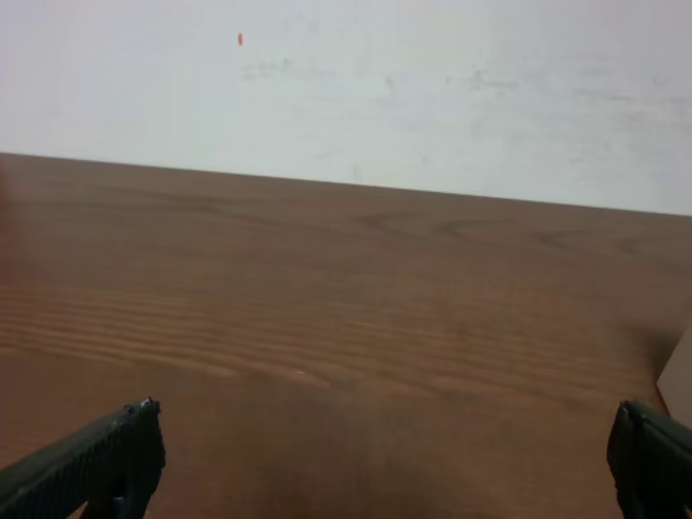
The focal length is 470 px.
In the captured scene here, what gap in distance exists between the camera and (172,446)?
28.6 centimetres

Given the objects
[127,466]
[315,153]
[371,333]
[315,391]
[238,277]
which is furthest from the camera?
[315,153]

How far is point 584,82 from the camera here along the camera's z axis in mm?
519

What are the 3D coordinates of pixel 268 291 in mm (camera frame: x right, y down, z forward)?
(-67, 29, 420)

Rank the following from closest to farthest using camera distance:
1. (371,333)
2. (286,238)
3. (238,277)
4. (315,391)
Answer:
(315,391)
(371,333)
(238,277)
(286,238)

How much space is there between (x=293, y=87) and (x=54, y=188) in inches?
12.36

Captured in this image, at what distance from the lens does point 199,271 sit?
0.445 metres

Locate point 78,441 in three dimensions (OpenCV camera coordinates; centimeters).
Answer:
(-4.2, 2.9, 7.7)

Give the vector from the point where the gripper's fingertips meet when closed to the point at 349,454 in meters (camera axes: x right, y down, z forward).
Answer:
(-0.003, 0.084, 0.186)

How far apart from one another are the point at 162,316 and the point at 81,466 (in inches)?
13.05

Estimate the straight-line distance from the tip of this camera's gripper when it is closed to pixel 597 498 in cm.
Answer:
23.7

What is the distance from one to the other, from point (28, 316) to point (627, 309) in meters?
0.508

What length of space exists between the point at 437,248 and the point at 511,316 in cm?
12.2

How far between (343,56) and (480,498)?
47.6cm

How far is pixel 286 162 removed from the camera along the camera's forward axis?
627 mm

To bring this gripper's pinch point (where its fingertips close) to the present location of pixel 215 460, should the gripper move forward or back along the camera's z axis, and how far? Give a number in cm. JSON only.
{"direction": "forward", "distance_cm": 18.3}

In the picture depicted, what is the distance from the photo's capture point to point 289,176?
637 millimetres

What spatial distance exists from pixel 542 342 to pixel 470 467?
0.461 ft

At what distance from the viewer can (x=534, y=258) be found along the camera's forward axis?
480 millimetres

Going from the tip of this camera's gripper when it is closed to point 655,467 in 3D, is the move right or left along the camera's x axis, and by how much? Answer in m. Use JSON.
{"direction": "right", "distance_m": 0.046}

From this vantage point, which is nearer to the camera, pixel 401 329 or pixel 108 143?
pixel 401 329

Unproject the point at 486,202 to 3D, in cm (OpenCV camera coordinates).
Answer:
(18.2, -7.3, 59.2)

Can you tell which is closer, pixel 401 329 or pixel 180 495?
pixel 180 495

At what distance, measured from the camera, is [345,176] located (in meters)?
0.624

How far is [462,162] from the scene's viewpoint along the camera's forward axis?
59.1 centimetres

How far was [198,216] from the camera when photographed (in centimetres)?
53.7

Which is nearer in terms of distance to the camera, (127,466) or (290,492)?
(127,466)
